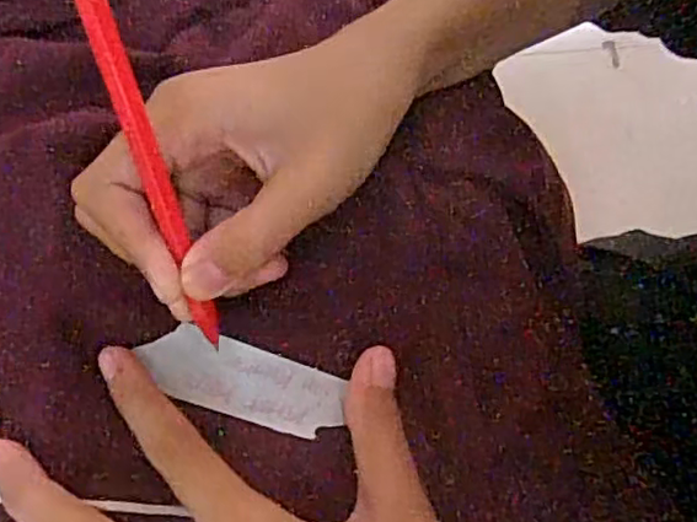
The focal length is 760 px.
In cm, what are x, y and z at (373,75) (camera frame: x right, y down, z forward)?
(0.8, -6.3, 25.5)

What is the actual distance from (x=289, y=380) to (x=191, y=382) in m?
0.032

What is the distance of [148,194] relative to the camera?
21.9 cm

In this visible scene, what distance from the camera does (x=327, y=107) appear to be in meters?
0.244

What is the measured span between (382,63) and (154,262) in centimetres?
10.4

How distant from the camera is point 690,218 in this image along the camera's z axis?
64.8 centimetres

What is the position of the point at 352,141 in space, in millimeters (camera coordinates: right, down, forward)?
(1, -39, 242)

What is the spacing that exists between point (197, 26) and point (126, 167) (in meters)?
0.095

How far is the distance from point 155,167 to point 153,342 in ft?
0.209

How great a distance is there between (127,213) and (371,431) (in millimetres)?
98

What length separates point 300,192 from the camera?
23.3 centimetres

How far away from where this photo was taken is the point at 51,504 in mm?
215

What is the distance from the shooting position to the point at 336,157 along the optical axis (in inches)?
9.40

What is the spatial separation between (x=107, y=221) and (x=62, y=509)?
8.2 centimetres

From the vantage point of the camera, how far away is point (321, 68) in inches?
9.98

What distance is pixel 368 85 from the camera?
252 mm

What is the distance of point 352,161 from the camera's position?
241 millimetres

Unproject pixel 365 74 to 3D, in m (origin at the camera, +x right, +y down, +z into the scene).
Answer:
(0.005, -0.064, 0.254)
